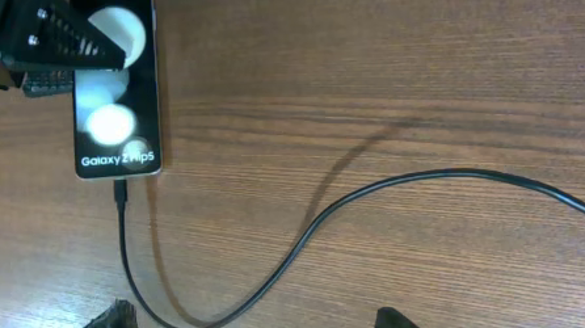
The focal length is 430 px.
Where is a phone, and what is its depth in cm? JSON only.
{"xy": [114, 93], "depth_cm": 36.4}
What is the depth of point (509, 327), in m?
0.246
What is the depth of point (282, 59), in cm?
31.8
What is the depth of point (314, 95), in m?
0.306
